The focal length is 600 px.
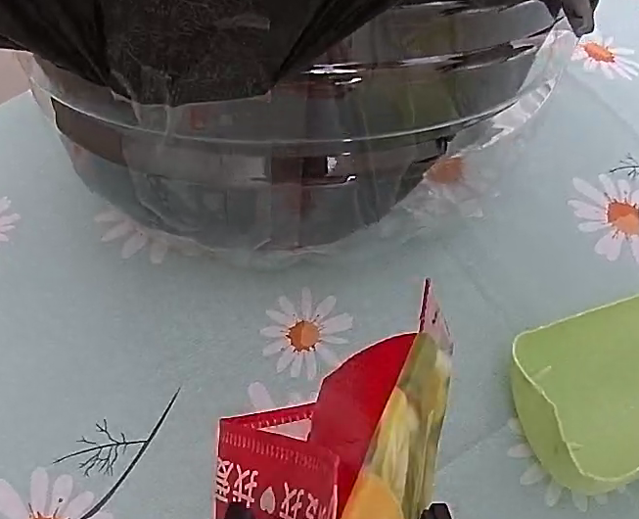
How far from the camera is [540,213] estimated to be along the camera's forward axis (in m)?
0.283

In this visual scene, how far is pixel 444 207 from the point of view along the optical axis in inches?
11.08

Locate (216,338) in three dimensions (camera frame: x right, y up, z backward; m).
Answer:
(-0.041, -0.031, -0.239)

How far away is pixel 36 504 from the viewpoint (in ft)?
0.645

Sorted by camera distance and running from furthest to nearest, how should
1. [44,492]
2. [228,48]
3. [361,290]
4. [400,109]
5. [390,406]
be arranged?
[361,290] → [44,492] → [400,109] → [228,48] → [390,406]

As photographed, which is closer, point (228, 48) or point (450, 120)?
point (228, 48)

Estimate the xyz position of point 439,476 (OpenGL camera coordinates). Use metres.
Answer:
(0.044, -0.079, -0.208)

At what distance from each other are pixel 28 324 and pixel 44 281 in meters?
0.023

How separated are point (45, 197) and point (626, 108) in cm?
33.9

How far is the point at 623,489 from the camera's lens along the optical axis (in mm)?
204

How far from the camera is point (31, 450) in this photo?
0.685ft

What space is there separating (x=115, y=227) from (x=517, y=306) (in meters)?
0.184

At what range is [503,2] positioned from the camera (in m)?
0.144

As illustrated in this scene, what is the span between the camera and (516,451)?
0.214 meters

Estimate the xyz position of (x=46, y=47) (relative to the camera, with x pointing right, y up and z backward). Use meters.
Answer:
(-0.070, 0.058, -0.139)

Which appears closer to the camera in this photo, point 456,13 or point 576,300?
point 456,13

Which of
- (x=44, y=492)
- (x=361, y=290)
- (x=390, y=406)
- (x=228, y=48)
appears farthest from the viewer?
(x=361, y=290)

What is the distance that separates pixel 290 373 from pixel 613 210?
0.615 ft

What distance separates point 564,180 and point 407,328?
0.421ft

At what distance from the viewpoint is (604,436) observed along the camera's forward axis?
211 mm

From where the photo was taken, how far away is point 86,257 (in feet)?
0.859

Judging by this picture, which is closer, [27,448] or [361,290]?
[27,448]

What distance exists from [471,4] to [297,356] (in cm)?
14.8
